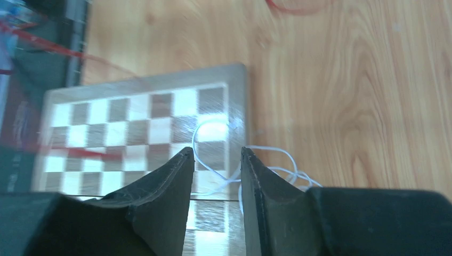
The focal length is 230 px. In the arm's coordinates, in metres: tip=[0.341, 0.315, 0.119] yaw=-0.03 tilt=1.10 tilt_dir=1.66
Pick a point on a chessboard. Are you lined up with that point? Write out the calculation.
Chessboard: at (132, 118)
Where the gripper would land if lowered vertically: (241, 163)
Offset right in the picture ~ -0.129 m
Offset up in the picture ~ 0.054 m
Picture right, in the arm's axes = (cos(yaw), sin(yaw)) = (cos(-0.03), sin(-0.03)) = (1.000, -0.030)
Picture up, in the arm's axes = (-sin(yaw), cos(yaw)) = (0.030, 1.000)
Move = offset right * picture right + offset up * picture up = -0.129 * (1.000, -0.030) + 0.054 * (0.030, 1.000) = (-0.127, 0.058) m
Target = tip + move = (0.341, 0.315) + (-0.127, 0.058) = (0.214, 0.373) m
Distance to move = sqrt((-0.127)**2 + 0.058**2) = 0.140 m
Lined up (within 0.02 m)? 0.140 >= 0.02, so no
